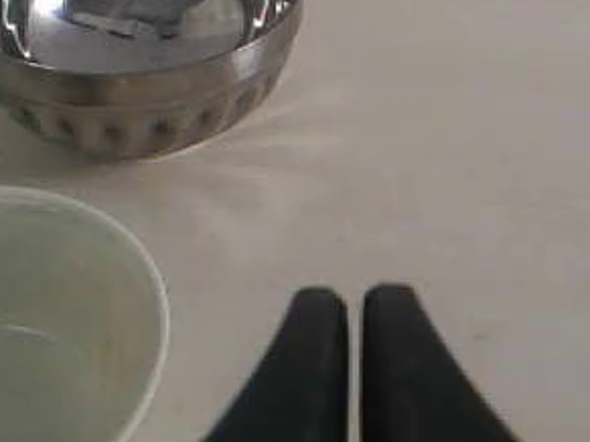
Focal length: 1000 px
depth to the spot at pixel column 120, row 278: 300 millimeters
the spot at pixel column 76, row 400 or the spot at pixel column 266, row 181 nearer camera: The spot at pixel column 76, row 400
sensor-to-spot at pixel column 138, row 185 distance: 403 millimeters
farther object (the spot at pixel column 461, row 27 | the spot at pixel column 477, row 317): The spot at pixel column 461, row 27
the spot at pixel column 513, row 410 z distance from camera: 322 millimeters
